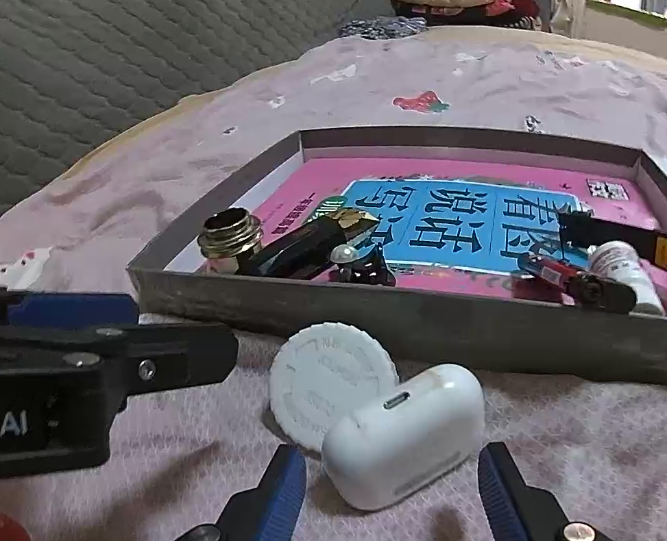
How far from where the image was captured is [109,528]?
4.81 inches

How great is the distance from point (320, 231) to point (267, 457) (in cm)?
11.5

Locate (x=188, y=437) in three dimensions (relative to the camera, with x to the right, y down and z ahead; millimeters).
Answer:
(-64, 68, 162)

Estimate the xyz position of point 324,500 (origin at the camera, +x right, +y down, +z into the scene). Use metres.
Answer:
(-0.005, 0.081, 0.134)

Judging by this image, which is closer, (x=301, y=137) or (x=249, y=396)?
(x=249, y=396)

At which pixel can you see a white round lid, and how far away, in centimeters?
[331, 383], 15.0 centimeters

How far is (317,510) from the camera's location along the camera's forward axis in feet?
0.429

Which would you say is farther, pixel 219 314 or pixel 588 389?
pixel 219 314

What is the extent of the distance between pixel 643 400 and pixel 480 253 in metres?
0.116

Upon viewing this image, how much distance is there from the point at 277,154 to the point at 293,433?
0.263 metres

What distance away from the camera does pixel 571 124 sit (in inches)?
16.17

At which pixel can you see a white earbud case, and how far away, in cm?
(403, 445), 11.8 cm

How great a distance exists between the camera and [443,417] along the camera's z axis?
121 mm

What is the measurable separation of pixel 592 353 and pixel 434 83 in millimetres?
537

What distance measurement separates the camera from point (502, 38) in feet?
3.816

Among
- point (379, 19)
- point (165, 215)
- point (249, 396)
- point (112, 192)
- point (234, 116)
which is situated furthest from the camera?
point (379, 19)

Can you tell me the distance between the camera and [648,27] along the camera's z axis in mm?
1806

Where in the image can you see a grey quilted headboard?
(112, 24)

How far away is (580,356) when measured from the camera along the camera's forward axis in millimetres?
137

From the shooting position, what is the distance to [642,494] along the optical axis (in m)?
0.098

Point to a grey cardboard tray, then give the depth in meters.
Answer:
(468, 332), 0.151 meters
